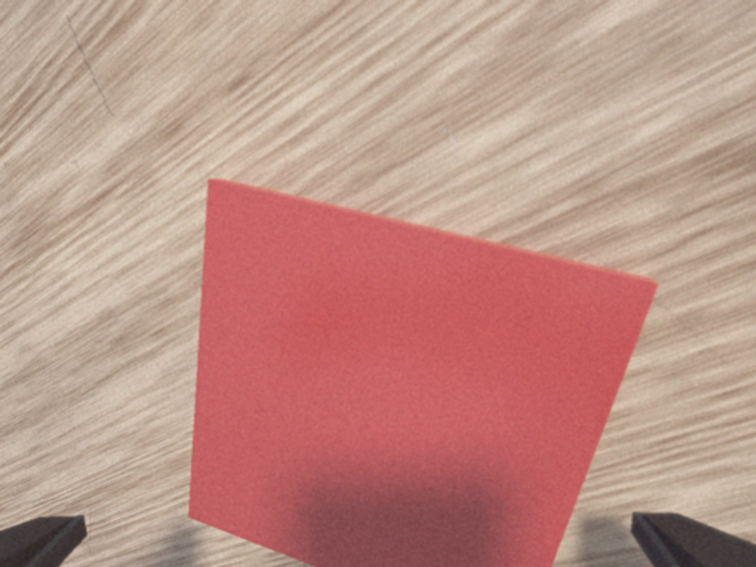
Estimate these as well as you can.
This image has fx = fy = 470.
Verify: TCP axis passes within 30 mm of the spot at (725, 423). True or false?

False.

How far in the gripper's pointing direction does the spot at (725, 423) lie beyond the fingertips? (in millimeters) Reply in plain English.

Roughly 16 mm.

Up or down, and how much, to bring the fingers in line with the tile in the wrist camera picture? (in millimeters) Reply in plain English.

Just 14 mm up.

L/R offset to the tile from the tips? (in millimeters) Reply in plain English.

For the tile: 8 mm right.

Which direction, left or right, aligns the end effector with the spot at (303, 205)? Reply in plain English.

From what I can see, left.

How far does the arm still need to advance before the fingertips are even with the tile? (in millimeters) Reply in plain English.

It's 29 mm.

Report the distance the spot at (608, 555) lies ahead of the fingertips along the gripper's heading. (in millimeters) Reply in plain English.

23 mm forward.

